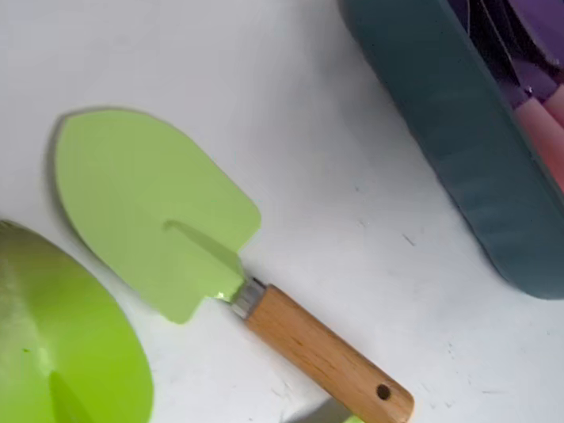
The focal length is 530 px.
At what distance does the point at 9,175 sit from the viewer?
0.22 m

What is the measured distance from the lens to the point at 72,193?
0.22 metres

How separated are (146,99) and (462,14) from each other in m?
0.17

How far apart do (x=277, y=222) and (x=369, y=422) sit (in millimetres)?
98

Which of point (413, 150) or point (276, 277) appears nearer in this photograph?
point (276, 277)

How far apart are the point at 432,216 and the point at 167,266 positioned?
0.528ft

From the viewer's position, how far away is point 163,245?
23.8cm

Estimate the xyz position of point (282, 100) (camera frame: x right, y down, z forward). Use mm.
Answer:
(-2, -54, 293)

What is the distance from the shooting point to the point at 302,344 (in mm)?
237

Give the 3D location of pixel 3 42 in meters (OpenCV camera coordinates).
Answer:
(-0.126, -0.071, 0.230)

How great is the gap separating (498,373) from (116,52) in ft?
0.85

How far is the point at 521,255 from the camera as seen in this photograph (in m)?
0.31

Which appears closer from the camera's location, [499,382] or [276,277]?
[276,277]

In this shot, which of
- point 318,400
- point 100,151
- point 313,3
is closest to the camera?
point 100,151

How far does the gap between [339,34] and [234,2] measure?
0.213ft

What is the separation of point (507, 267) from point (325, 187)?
4.50 inches

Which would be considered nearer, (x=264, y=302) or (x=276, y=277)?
(x=264, y=302)

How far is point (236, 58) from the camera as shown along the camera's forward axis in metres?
0.29

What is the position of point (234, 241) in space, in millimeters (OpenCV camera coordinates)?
(-24, 14, 255)

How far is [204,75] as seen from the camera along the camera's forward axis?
0.28 m

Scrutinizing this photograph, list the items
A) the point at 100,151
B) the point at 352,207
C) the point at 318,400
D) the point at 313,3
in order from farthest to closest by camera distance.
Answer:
the point at 313,3
the point at 352,207
the point at 318,400
the point at 100,151

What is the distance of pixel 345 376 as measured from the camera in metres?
0.24

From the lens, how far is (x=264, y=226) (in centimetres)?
26.8
